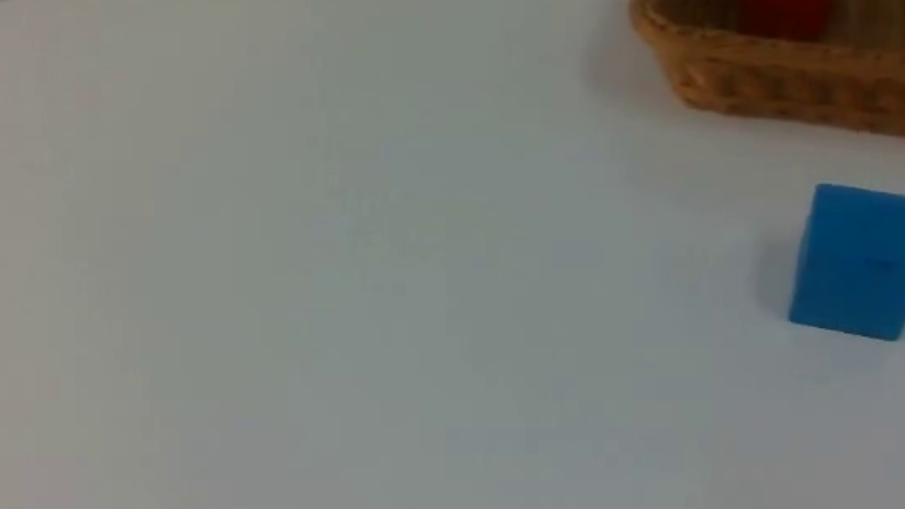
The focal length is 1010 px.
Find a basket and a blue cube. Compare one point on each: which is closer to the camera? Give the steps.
Basket: at (751, 72), depth ≈ 54.7 cm
Blue cube: at (859, 261), depth ≈ 45.1 cm
Depths: 45.1 < 54.7
Closer to the camera: blue cube
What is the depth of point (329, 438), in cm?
47.0
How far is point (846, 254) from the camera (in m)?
0.454
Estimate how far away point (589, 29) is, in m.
0.660
